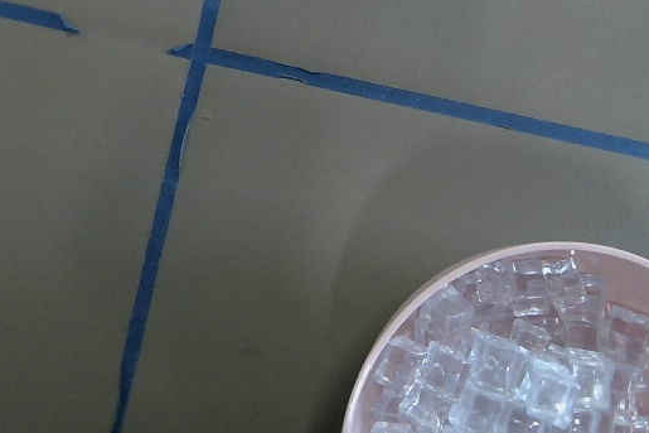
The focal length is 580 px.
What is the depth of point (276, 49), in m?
0.36
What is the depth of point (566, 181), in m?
0.36
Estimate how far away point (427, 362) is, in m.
0.31
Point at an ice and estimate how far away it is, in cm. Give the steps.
Location: (401, 357)
Edge pixels: (388, 386), (410, 338)
Size in the image = √((410 − 388)² + (386 − 338)²) = 53 px
Real size ≈ 2.8 cm
Distance from the camera = focal length × real size ÷ size in the image = 580 × 2.8 ÷ 53 = 30.6 cm
